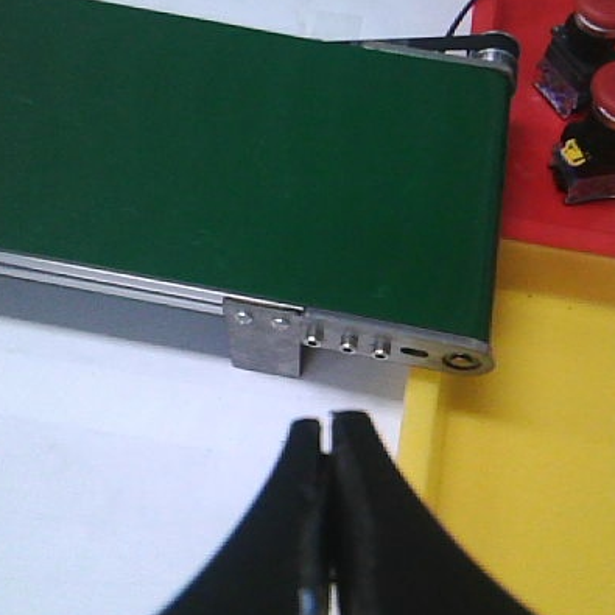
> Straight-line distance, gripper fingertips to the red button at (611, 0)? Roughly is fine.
Measured from the fingertips, the red button at (611, 0) is 37 cm away.
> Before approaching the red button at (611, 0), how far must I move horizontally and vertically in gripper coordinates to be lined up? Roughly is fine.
The alignment correction needed for the red button at (611, 0) in gripper coordinates is 14 cm to the right and 6 cm up.
